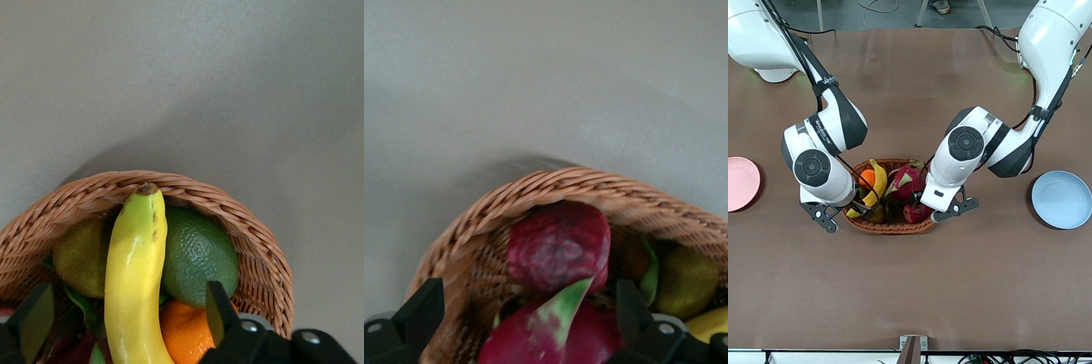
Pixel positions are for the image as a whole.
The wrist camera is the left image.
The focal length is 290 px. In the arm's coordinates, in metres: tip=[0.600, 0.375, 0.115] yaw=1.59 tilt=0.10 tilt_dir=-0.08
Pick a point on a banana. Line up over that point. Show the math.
Banana: pixel (135, 287)
Spot straight below the gripper: (132, 265)
Gap right in the image ≈ 0.002 m
Gap up in the image ≈ -0.016 m
Image right, in the arm's axes = (cos(yaw), sin(yaw)) = (cos(1.59), sin(1.59)) = (-0.019, 1.000)
Image up, in the arm's axes = (-sin(yaw), cos(yaw)) = (-1.000, -0.019)
Move = gap right * image right + gap up * image up = 0.002 * (-0.019, 1.000) + (-0.016) * (-1.000, -0.019) = (0.016, 0.002) m
Target = tip + move = (0.600, 0.375) + (0.016, 0.002) = (0.616, 0.377) m
Distance to move = sqrt(0.016^2 + 0.002^2) = 0.016 m
Already lined up (within 0.02 m)? 0.016 < 0.02, so yes
